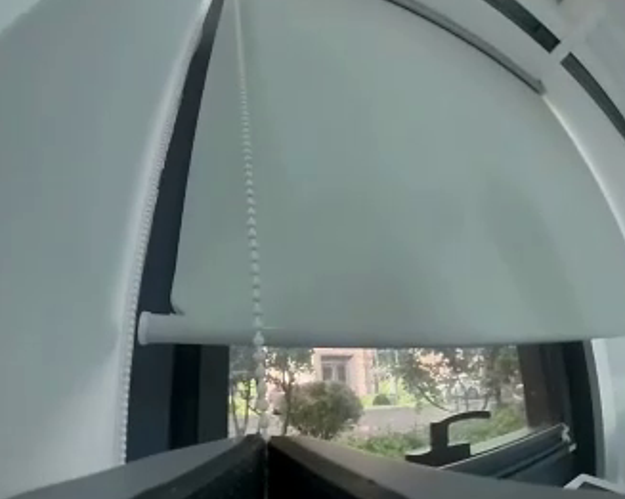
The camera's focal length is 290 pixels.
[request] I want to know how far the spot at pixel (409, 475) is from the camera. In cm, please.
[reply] 6.3
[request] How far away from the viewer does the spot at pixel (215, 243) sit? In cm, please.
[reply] 22.0
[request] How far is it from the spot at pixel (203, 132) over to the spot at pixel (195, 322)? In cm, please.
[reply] 19.6
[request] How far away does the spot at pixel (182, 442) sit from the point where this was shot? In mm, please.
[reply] 208
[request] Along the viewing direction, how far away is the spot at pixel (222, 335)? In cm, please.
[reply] 18.5
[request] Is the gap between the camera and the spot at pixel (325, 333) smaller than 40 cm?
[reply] Yes
